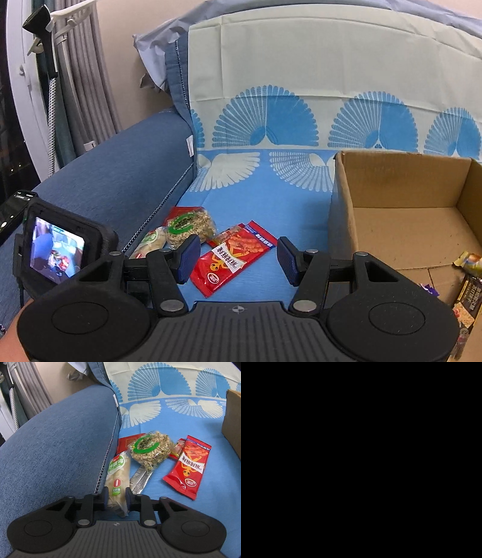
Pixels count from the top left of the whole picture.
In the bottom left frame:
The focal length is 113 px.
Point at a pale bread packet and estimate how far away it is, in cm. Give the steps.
Pixel: (118, 474)
Opposite edges: (104, 483), (129, 484)
Size in pixels = sqrt((129 - 104)**2 + (484 - 483)**2) = 25 px
Actual size ~ 4.1 cm
Depth = focal length * actual size / size in pixels = 113 * 4.1 / 25 = 18.5 cm
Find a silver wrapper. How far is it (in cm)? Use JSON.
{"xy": [139, 481], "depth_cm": 18.6}
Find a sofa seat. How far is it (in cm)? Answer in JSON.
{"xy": [211, 476], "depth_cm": 14.7}
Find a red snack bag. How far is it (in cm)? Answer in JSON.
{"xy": [186, 467], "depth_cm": 16.9}
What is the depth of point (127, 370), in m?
0.33
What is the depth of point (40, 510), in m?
0.06
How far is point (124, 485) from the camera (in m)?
0.16
